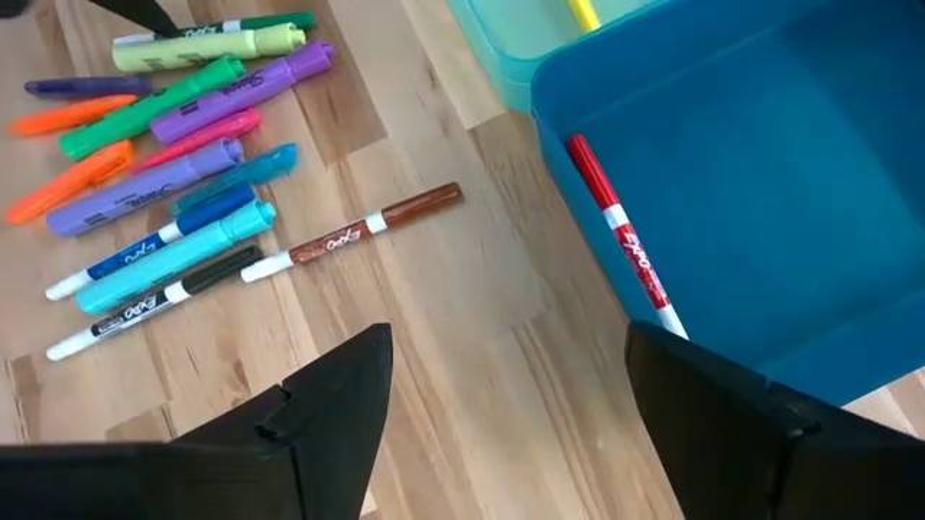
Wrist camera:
(1) Robot self-check: advance 8.9 inches in gripper direction; still short of the brown marker? (Y/N)
Solution: N
(2) Check: the brown marker lies to the left of the end effector? (Y/N)
Solution: Y
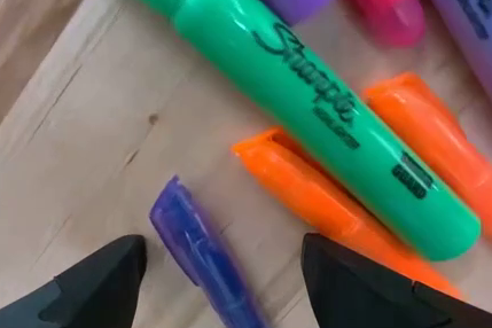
(3) Check: the fat green marker at <328, 104> lies to the left of the end effector? (Y/N)
Solution: N
